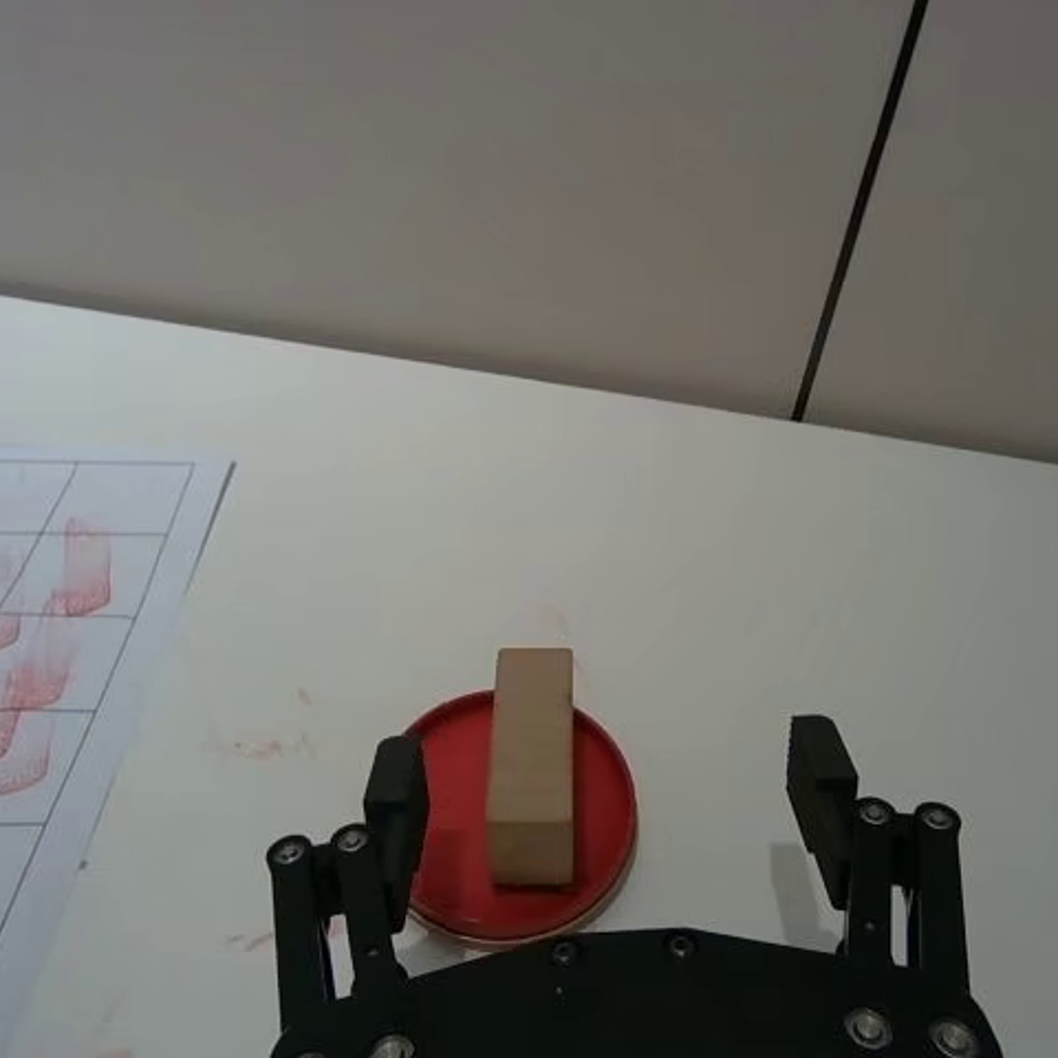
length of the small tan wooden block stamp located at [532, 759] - 5.2 cm
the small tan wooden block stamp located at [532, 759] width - 1.8 cm
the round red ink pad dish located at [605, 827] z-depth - 20.4 cm
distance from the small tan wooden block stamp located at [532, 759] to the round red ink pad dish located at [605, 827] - 3.2 cm
